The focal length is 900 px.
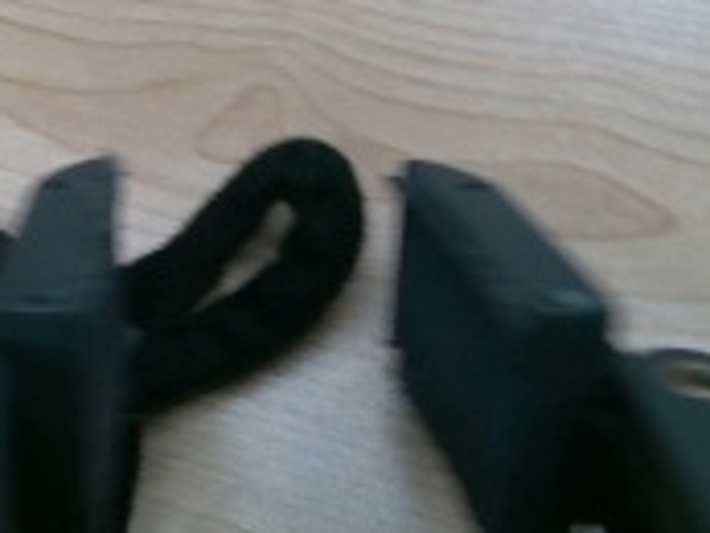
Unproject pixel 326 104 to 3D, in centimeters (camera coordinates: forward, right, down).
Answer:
(13.4, -0.5, -2.4)

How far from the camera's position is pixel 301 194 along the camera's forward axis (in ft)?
0.339

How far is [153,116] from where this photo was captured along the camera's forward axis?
13.3 cm

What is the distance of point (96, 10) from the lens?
14.2 centimetres

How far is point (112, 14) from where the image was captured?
0.141m

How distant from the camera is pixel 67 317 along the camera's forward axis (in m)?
0.068

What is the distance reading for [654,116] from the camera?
0.133 meters

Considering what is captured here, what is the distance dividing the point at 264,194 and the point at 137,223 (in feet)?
0.099

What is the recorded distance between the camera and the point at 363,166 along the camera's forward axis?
130mm

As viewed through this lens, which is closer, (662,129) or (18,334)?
(18,334)

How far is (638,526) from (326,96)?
82 millimetres

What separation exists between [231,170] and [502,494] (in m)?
0.068

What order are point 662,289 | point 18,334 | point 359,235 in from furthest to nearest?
point 662,289
point 359,235
point 18,334

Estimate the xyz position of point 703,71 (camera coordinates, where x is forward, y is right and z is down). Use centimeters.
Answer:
(13.6, 4.9, -2.8)

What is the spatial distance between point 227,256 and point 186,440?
0.027m

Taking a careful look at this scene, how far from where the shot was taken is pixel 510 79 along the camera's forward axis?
0.136m

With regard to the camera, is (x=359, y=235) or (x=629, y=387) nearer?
(x=629, y=387)

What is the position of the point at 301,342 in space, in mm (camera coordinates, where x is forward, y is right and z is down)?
(118, -7, 10)

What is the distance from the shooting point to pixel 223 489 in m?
0.112

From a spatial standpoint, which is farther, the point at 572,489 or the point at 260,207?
the point at 260,207

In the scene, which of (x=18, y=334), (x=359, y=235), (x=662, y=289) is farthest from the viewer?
(x=662, y=289)
